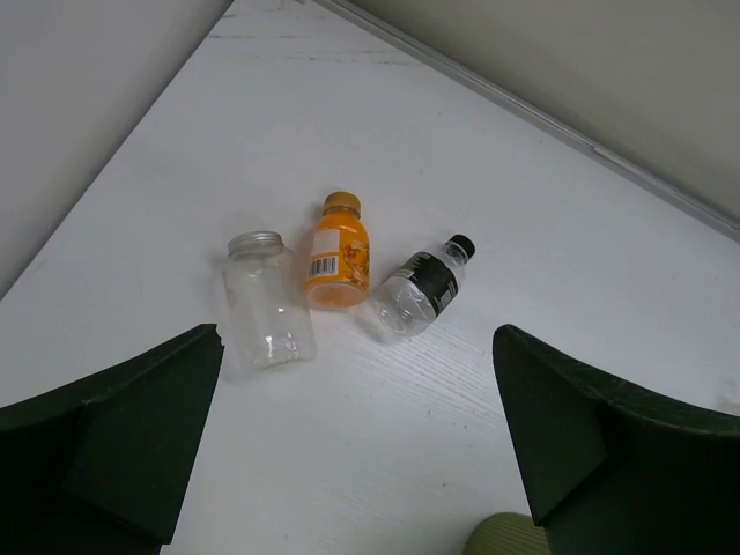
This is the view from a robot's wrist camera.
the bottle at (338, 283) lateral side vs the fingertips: left
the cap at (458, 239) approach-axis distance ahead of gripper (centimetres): 28
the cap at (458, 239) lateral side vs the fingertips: right
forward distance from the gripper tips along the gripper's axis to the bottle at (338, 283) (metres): 0.19
